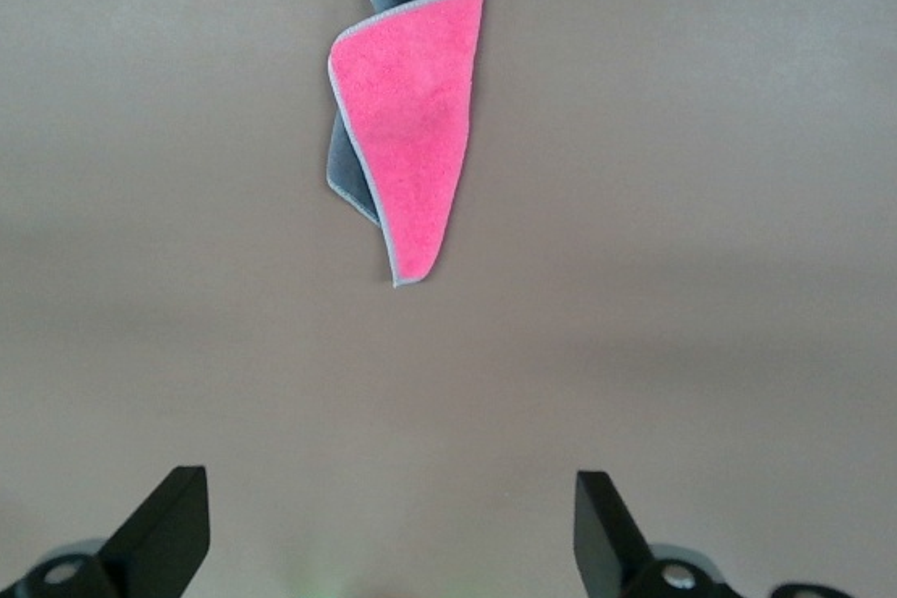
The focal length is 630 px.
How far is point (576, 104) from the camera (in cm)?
55.3
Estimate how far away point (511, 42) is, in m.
0.542
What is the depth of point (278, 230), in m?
0.587
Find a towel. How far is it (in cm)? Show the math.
Position in the image: (400, 67)
Edge pixels: (333, 91), (469, 106)
Size in the image = sqrt((469 - 333)**2 + (106 - 91)**2) = 137 px
Physical size ~ 11.9 cm
Distance from the camera = focal length * physical size / size in the image = 630 * 11.9 / 137 = 54.7 cm
